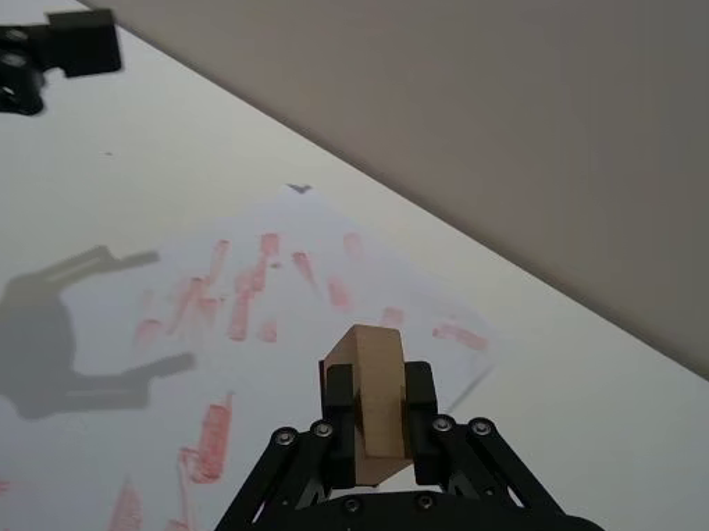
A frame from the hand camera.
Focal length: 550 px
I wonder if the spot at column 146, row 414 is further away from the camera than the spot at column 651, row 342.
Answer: Nope.
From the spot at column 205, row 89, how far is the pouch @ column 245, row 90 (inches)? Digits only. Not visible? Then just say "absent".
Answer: absent
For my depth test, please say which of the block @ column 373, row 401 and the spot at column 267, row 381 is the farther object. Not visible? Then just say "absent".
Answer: spot at column 267, row 381
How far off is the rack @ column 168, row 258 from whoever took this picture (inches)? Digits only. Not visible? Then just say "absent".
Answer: absent
